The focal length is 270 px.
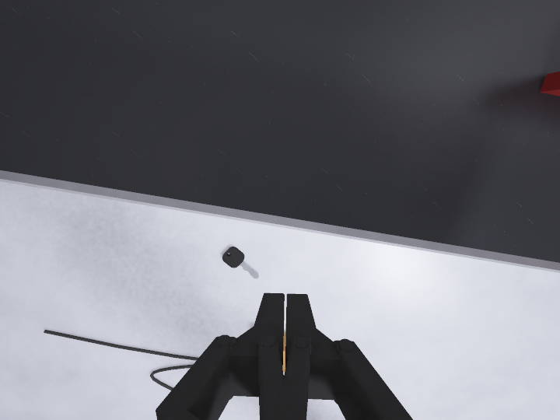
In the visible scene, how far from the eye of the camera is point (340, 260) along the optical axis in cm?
27.7

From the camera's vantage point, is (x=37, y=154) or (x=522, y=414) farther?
(x=37, y=154)

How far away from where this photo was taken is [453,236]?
3.202ft

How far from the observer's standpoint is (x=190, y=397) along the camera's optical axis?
0.073m

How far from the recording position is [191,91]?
83.8cm

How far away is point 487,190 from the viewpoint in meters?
0.926

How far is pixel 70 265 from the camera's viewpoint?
27.9cm

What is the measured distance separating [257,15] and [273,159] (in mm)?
414

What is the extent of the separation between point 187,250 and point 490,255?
0.322 metres

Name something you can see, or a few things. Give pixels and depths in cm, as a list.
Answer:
- key [238,260]: 27.3 cm

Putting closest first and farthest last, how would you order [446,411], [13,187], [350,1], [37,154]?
[13,187] < [446,411] < [350,1] < [37,154]

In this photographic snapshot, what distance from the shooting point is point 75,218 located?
0.264 meters

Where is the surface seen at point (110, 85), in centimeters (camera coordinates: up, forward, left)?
(38.5, 83.4, 52.4)

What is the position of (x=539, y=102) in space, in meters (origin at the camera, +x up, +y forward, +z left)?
(0.338, 0.844, -0.814)

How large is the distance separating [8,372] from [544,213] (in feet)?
4.659

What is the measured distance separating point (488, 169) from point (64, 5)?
140.5 centimetres

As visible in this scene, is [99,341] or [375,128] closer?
[99,341]

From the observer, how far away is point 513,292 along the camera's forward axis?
28.7 cm
